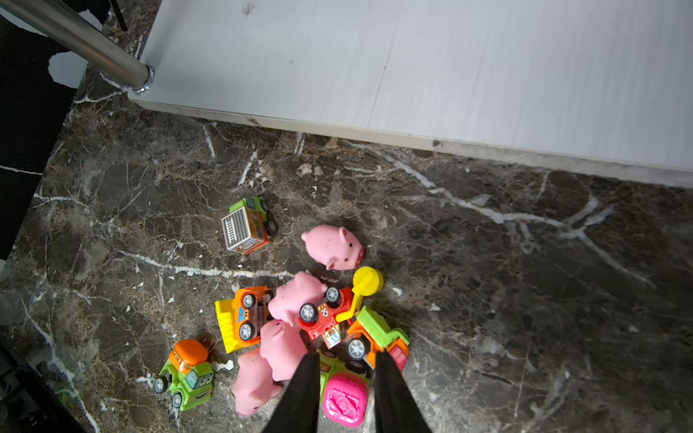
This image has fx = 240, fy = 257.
I'm trying to figure out which is closer to the gripper's fingertips, the red vehicle located at x=326, y=318 or the box truck located at x=245, y=224. Which is it?
[A] the box truck
[B] the red vehicle
B
Direction in the image for moving the red vehicle located at x=326, y=318 to the pink-topped vehicle located at x=344, y=399? Choose up or down.
[A] down
[B] up
A
